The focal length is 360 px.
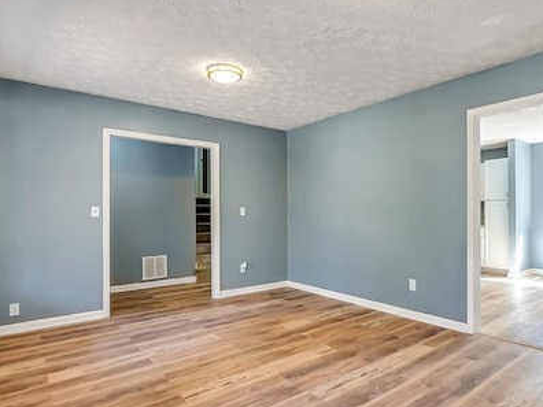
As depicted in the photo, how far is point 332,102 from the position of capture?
433 cm

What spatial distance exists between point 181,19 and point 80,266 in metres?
2.98

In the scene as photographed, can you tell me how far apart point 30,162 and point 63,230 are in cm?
77

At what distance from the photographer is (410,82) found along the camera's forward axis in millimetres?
3588

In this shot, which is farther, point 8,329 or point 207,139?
point 207,139

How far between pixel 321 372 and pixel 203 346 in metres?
1.20

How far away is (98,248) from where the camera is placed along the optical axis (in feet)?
14.5

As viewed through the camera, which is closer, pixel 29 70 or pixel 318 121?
pixel 29 70

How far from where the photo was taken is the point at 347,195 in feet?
15.6

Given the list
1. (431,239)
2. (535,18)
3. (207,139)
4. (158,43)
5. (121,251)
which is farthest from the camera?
(121,251)

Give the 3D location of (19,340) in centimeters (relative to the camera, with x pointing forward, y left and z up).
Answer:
(373, 229, -129)

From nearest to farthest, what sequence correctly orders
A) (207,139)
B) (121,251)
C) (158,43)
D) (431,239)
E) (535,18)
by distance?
(535,18) → (158,43) → (431,239) → (207,139) → (121,251)

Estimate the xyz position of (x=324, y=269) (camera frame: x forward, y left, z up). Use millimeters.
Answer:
(5119, -821, -971)

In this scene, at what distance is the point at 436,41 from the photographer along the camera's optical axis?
2642mm

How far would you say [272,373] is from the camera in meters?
2.66

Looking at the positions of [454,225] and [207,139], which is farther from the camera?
[207,139]

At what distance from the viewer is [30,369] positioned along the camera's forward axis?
3.03m

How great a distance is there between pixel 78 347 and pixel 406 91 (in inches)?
162

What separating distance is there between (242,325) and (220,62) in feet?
8.59

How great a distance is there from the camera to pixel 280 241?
577 cm

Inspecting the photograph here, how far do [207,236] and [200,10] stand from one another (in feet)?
20.3

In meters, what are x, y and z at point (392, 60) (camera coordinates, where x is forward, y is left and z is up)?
(3.06, -1.10, 1.26)

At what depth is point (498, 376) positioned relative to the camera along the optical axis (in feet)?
7.64
